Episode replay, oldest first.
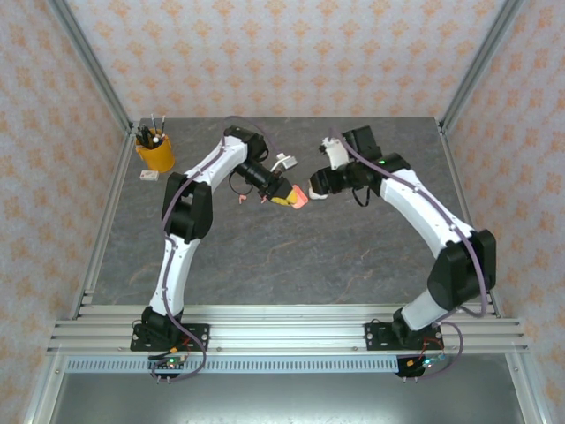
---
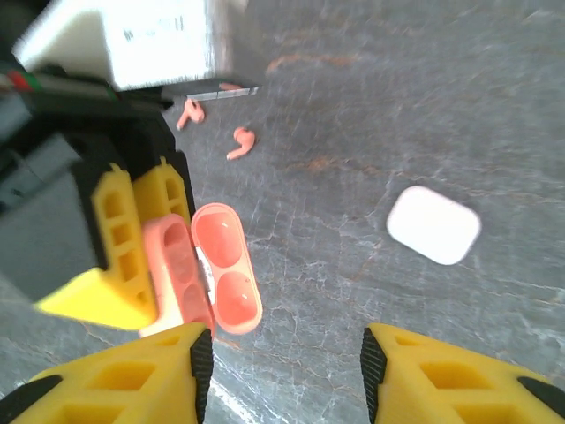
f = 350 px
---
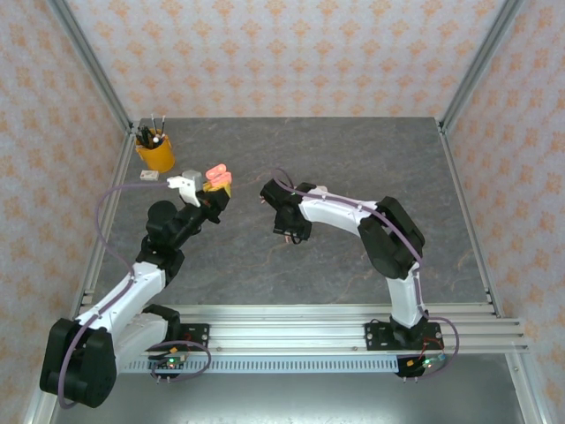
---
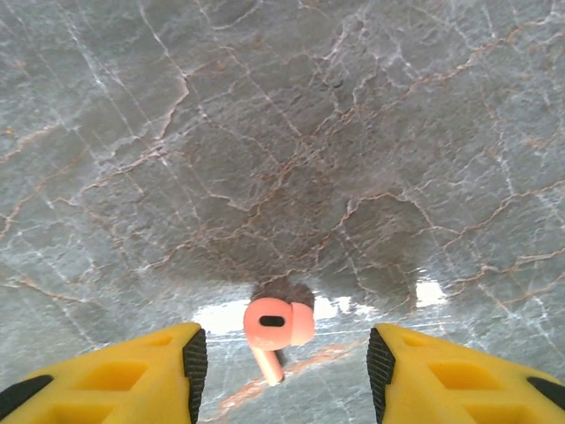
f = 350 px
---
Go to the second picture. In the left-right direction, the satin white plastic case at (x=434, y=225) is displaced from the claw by 105 millimetres to the right.
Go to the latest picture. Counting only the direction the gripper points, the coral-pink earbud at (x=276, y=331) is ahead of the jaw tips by 6 millimetres.
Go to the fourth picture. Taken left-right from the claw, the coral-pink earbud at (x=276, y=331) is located 3 millimetres to the left.
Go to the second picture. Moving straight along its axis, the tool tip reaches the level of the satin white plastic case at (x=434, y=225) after 146 millimetres.
